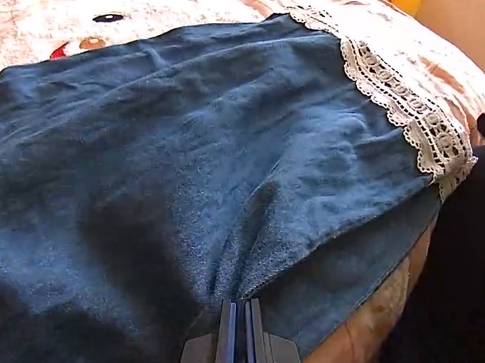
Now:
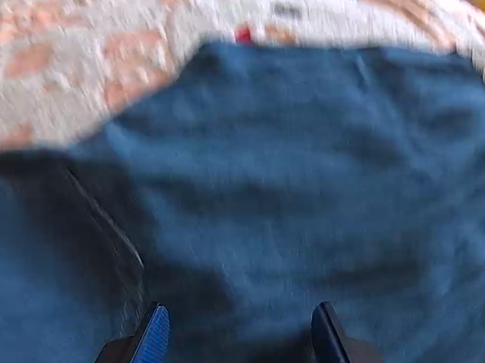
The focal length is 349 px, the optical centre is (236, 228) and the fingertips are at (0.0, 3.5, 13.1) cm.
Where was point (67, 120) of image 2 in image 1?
out of view
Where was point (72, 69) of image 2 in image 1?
out of view
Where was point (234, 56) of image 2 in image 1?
[25, 78]
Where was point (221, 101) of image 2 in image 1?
[11, 127]
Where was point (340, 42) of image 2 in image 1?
[148, 36]
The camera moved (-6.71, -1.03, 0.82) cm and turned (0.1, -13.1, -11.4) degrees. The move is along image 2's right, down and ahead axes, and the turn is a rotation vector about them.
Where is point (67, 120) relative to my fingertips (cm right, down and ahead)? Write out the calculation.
In image 1: out of view, so can't triangulate
Estimated depth ≈ 18.7 cm
Right of the camera ≈ -10.3 cm
Down from the camera ≈ -6.5 cm
Offset = (right, down, depth) - fingertips = (-10.3, -6.5, 18.7) - (0.0, 3.5, 13.1) = (-10.3, -10.0, 5.6) cm
Between the fingers? no
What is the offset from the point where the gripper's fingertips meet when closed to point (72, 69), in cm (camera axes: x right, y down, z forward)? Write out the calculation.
In image 1: out of view, so can't triangulate
Estimated depth ≈ 21.9 cm
Right of the camera ≈ -12.2 cm
Down from the camera ≈ -11.8 cm
Offset = (right, down, depth) - fingertips = (-12.2, -11.8, 21.9) - (0.0, 3.5, 13.1) = (-12.2, -15.3, 8.8) cm
Between the fingers? no
